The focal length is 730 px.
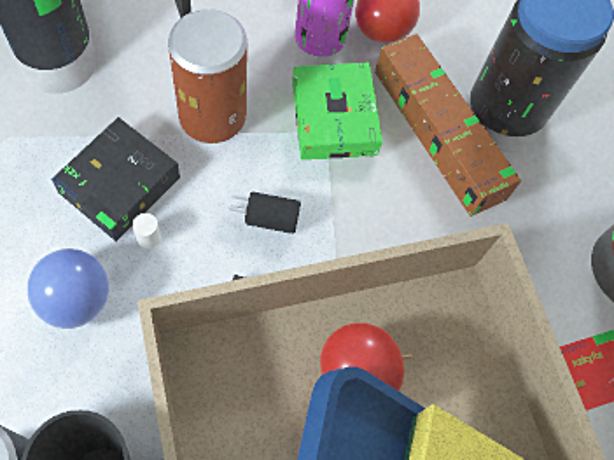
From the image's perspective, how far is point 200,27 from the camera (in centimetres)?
59.6

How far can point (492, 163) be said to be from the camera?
0.661 metres

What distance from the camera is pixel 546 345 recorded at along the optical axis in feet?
1.848

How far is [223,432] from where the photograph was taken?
58.5cm

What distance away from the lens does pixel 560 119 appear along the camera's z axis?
2.412 ft

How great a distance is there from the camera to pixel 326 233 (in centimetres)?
66.5

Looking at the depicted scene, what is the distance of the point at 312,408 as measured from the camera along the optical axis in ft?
1.629

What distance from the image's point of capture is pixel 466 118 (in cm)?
67.8
